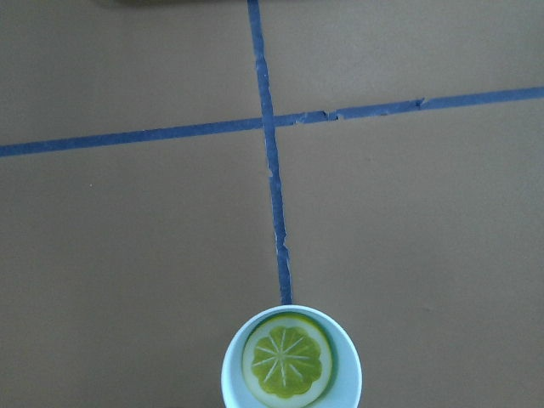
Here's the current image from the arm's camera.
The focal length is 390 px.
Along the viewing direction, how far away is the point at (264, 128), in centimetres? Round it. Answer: About 33 centimeters
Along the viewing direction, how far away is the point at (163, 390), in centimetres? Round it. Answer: About 29 centimeters
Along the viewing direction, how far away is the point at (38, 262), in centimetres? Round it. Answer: About 31 centimeters
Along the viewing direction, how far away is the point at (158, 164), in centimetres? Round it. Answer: About 33 centimeters
